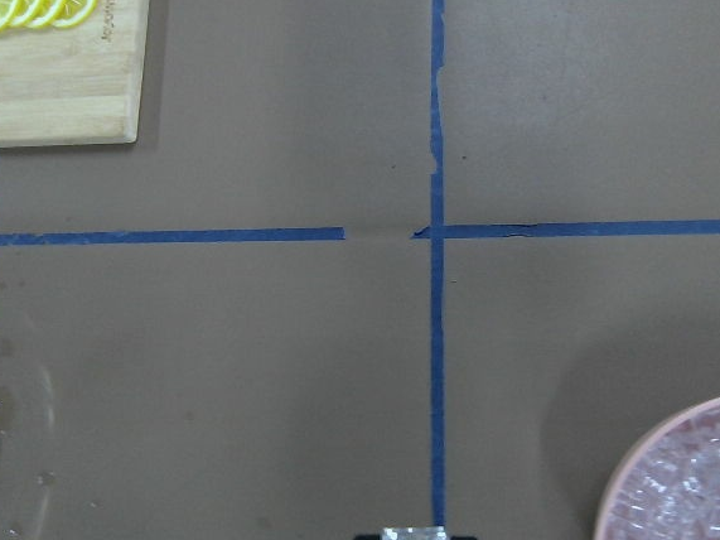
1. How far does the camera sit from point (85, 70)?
49.7 centimetres
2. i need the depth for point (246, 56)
48.9 centimetres
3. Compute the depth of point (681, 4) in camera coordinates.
42.6 centimetres
